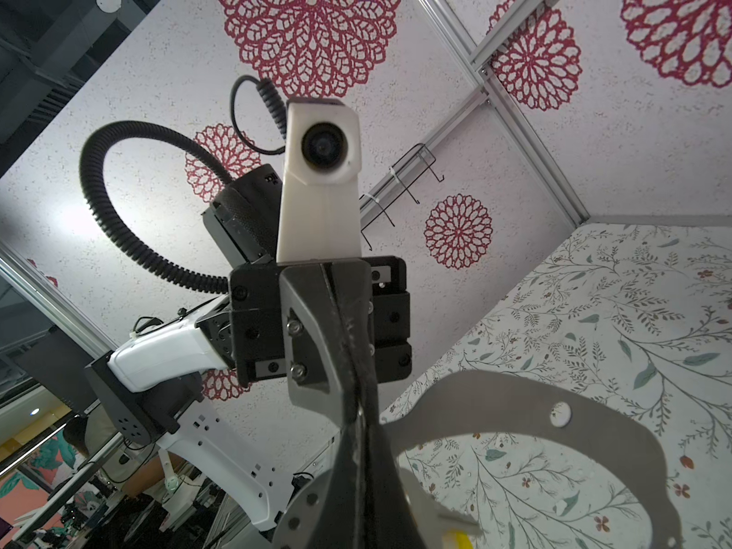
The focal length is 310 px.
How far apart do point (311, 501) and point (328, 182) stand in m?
0.276

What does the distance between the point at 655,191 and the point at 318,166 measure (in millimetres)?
674

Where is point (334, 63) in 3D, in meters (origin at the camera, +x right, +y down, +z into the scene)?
(-0.069, -0.432, 0.660)

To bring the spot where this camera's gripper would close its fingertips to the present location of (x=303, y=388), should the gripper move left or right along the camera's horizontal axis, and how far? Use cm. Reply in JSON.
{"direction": "left", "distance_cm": 2.8}

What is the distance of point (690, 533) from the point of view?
264 mm

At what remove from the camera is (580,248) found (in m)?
0.638

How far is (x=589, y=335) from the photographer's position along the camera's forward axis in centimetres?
47.3

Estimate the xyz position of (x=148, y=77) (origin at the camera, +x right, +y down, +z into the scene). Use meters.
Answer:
(-0.458, -0.389, 0.634)

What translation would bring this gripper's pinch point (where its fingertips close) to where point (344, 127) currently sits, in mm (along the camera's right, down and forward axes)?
(-9, -113, 47)

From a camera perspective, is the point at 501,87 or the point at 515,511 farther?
the point at 501,87

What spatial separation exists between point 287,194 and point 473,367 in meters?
0.560

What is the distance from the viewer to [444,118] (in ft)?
2.230

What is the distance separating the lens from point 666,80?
0.416 metres

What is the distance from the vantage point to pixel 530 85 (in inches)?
23.79

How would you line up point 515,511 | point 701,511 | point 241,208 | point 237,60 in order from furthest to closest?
point 237,60
point 515,511
point 701,511
point 241,208

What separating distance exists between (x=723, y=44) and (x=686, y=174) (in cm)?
19.0

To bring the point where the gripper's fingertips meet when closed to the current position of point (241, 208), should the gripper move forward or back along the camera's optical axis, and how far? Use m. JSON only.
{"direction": "forward", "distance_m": 0.122}

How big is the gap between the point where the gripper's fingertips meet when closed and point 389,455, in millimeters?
19

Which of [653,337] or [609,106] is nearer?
[653,337]

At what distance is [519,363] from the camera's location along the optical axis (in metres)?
0.530

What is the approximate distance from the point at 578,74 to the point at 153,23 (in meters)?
0.819

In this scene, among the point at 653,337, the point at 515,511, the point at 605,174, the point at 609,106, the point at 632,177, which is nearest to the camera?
the point at 515,511

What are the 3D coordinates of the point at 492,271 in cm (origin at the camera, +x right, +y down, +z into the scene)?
(31.6, -0.8, 76.8)

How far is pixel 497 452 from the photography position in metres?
0.443

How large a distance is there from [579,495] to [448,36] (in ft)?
2.541

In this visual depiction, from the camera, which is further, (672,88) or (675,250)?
(675,250)

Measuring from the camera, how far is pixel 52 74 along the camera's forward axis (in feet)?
6.274
